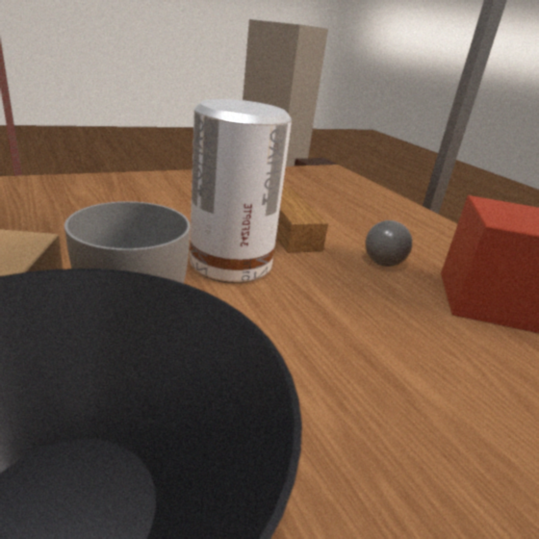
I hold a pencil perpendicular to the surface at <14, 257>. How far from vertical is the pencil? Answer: About 0°.
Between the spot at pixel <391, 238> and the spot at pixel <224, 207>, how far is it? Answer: About 14.6 cm.
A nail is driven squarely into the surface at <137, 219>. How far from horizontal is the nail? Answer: About 2°.
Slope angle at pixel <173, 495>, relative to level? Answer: About 51°.
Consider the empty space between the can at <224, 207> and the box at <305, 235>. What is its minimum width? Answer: About 2.4 cm.
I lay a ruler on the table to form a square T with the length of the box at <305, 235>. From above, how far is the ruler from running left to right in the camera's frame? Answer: About 22°.
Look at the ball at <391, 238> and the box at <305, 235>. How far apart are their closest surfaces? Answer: About 3.4 cm.
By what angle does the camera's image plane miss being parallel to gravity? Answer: About 28°.
